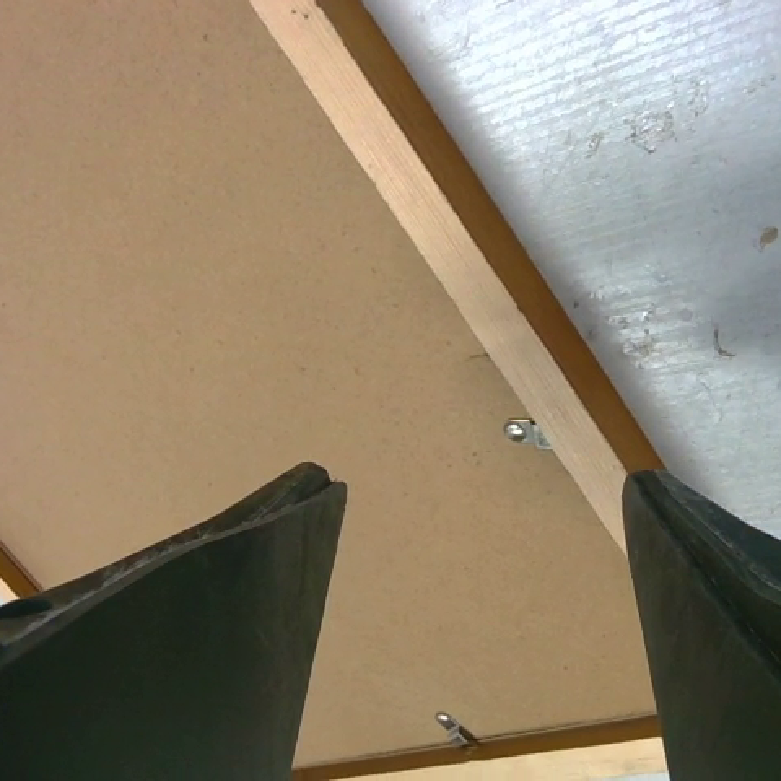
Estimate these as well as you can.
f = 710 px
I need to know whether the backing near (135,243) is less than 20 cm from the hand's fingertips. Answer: yes
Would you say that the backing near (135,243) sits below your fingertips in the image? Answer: no
